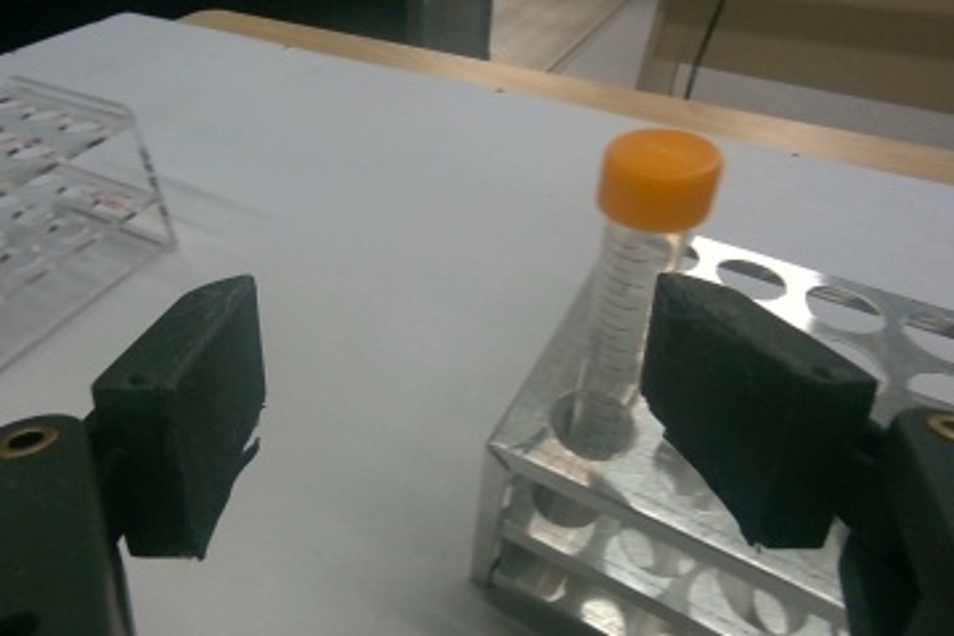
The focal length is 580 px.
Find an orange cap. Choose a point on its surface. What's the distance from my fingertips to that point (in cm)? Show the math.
Where the fingertips would meet: at (458, 351), depth ~ 11.2 cm
Orange cap: at (661, 170), depth ~ 10.1 cm
Forward = object depth - fingertip depth = 10.1 - 11.2 = -1.1 cm
Right of the fingertips ~ 3.5 cm
Down from the fingertips ~ -3.2 cm
Straight-line distance = sqrt(forward**2 + right**2 + down**2) = sqrt((-1.1)**2 + 3.5**2 + (-3.2)**2) = 4.9 cm
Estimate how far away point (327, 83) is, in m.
0.443
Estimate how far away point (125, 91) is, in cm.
43.3
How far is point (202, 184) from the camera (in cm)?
33.8
